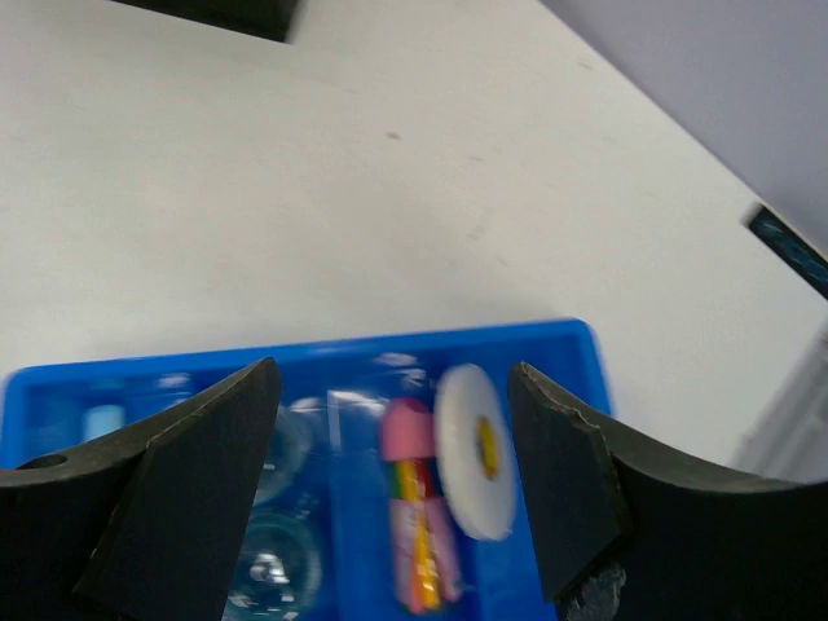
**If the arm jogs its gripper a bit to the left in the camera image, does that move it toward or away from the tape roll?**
Away from.

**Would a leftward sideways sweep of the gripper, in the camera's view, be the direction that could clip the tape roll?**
No.

